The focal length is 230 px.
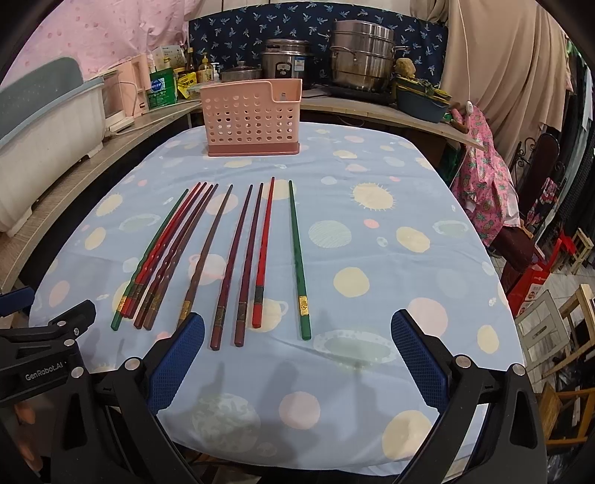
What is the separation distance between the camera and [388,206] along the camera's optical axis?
307mm

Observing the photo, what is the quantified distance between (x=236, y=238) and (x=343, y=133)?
1.401 ft

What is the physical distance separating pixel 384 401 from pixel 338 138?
20.04 inches

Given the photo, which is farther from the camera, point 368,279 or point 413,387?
point 368,279

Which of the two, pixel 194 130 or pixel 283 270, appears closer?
pixel 283 270

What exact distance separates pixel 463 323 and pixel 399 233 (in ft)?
0.44

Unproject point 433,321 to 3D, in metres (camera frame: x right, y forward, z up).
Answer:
(0.129, 0.187, -0.068)

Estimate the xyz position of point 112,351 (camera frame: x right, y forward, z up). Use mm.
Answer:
(-179, 151, -97)

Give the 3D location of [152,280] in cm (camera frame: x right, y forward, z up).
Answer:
(-15.9, 21.3, -3.3)

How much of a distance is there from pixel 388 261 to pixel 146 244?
0.29m

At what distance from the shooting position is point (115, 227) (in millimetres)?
269

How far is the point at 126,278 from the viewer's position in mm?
210

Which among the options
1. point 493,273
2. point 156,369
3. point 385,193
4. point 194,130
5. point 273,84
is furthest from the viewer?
point 194,130

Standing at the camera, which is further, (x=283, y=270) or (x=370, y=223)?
(x=370, y=223)

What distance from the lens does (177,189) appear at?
0.33m

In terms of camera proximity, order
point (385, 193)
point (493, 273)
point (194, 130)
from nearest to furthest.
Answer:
1. point (493, 273)
2. point (385, 193)
3. point (194, 130)

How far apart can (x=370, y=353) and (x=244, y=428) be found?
115mm

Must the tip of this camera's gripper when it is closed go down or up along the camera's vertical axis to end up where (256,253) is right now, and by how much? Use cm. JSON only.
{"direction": "up", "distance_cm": 3.3}

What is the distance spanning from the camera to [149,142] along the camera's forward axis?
462mm

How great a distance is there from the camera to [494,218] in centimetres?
73.8

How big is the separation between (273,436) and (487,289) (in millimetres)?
273

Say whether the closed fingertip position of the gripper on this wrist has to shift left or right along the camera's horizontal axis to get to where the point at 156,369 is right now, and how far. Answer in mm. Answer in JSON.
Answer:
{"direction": "left", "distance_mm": 50}

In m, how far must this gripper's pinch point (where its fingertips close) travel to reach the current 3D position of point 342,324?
0.07

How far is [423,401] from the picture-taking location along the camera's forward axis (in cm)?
13.7

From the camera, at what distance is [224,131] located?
37.8 centimetres

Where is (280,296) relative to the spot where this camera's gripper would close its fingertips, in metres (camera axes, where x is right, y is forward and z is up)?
(-0.018, 0.078, -0.006)

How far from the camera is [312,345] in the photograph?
17.5cm
